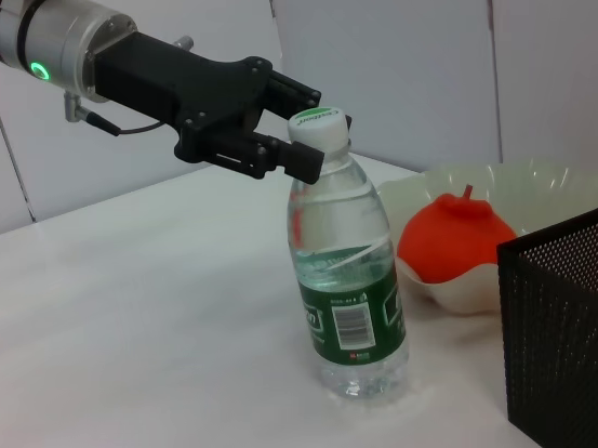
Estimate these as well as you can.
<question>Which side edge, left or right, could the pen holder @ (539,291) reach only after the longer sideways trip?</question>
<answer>left</answer>
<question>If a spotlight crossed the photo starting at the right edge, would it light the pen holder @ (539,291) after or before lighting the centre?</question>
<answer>before</answer>
